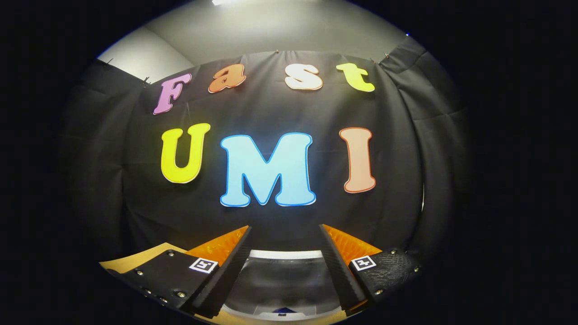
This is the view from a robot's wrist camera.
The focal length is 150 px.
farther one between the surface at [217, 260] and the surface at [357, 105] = the surface at [357, 105]
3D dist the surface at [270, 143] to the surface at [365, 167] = 38 centimetres
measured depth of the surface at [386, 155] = 51 centimetres
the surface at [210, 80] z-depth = 55 centimetres
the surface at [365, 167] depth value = 51 centimetres
